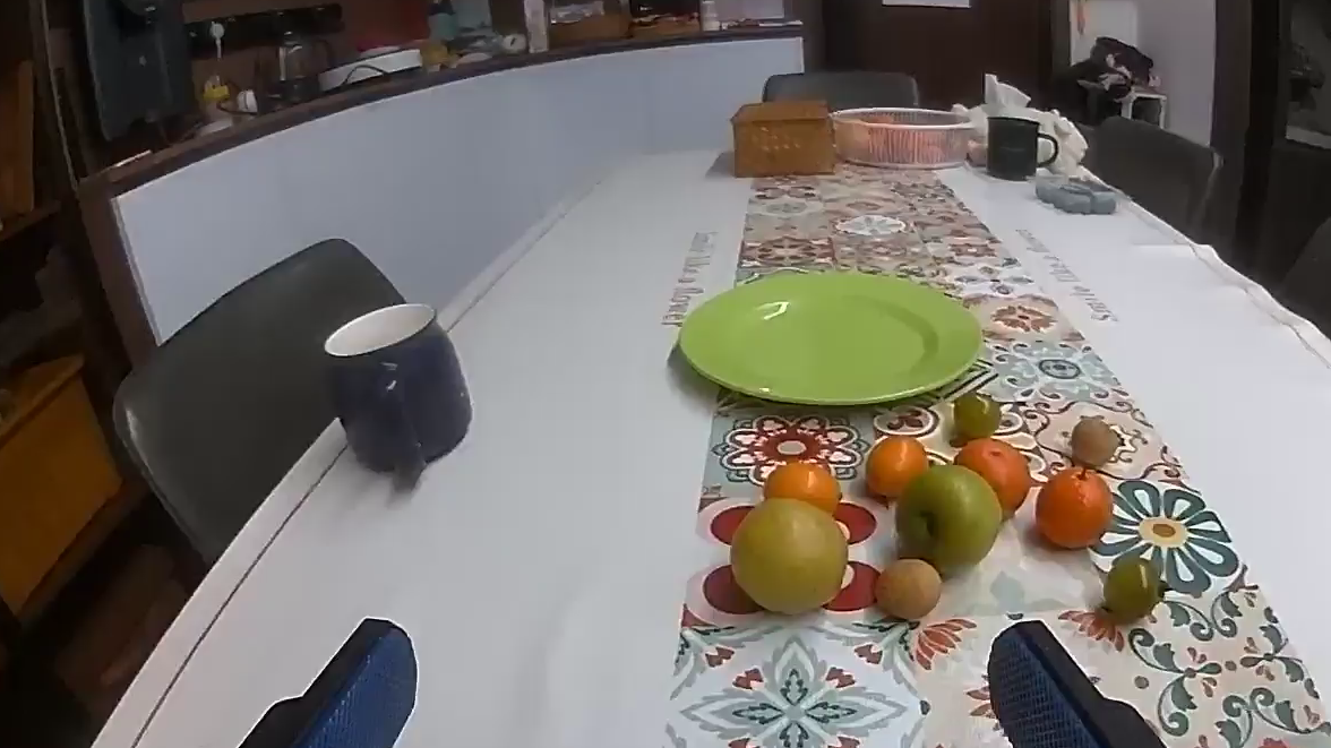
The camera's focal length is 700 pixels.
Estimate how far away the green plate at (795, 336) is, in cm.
50.9
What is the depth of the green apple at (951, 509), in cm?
30.8
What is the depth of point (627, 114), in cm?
203.1
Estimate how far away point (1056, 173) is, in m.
1.003
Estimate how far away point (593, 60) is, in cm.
194.4
